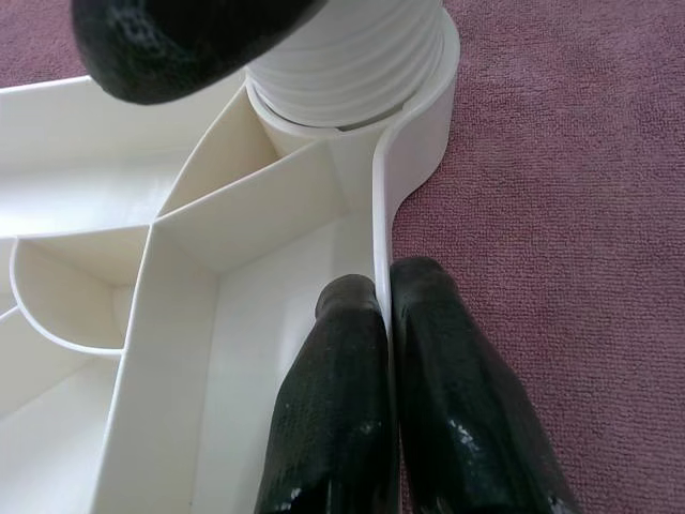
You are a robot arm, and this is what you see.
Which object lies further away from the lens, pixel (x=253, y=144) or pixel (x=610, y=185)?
The more distant is pixel (x=253, y=144).
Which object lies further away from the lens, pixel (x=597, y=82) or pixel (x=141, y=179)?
The more distant is pixel (x=141, y=179).
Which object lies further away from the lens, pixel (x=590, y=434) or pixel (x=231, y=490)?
The more distant is pixel (x=231, y=490).
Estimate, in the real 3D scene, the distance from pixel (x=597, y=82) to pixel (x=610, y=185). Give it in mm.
Approximately 37mm.
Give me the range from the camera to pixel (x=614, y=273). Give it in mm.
Maybe 111mm.
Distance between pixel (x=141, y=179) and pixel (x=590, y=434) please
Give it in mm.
It's about 182mm.
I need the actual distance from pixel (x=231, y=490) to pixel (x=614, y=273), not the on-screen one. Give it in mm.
Looks like 117mm.
